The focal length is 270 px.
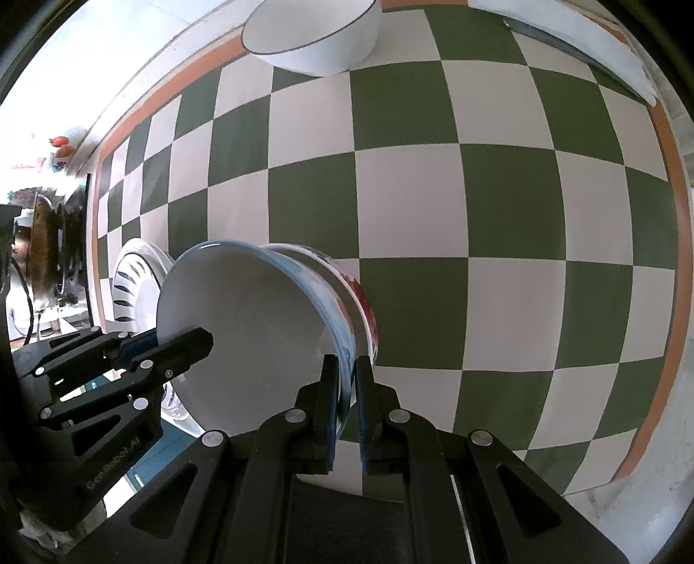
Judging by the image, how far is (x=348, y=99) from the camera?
0.158 meters

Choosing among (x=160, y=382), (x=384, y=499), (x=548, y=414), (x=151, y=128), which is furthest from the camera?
(x=151, y=128)

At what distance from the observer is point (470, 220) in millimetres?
148

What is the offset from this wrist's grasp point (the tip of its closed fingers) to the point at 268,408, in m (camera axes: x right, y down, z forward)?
(-0.049, 0.036, 0.023)

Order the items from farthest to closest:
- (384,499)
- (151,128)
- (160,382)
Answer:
(151,128) → (384,499) → (160,382)

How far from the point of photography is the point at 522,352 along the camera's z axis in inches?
5.84

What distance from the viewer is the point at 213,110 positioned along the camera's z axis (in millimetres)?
200

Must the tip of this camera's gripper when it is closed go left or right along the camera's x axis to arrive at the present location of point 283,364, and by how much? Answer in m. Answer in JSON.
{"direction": "left", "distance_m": 0.040}

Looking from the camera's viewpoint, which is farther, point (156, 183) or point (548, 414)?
point (156, 183)

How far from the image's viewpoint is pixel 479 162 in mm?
139

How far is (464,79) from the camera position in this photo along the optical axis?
0.128 metres

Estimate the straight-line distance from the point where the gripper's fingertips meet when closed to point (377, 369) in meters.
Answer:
0.063

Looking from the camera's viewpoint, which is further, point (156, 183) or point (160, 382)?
point (156, 183)

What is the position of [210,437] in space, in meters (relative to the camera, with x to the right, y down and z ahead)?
(-0.039, 0.042, 0.062)

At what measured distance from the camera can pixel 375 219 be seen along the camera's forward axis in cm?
16.8

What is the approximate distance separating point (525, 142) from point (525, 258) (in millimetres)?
78

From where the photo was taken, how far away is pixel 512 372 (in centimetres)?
15.2

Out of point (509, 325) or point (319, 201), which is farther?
point (319, 201)

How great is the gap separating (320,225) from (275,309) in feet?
0.220

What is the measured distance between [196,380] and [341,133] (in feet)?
0.614

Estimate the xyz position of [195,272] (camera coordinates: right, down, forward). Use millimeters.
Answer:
(-81, -11, 129)

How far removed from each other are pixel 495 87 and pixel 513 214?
0.307 ft

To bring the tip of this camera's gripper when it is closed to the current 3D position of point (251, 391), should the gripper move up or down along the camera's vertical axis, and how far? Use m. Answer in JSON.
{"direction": "down", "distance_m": 0.026}

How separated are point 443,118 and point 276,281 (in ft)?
0.490

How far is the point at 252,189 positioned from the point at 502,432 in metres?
0.275

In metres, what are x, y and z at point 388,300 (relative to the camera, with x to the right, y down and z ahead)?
(0.028, 0.005, 0.175)

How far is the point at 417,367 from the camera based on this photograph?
17.5 cm
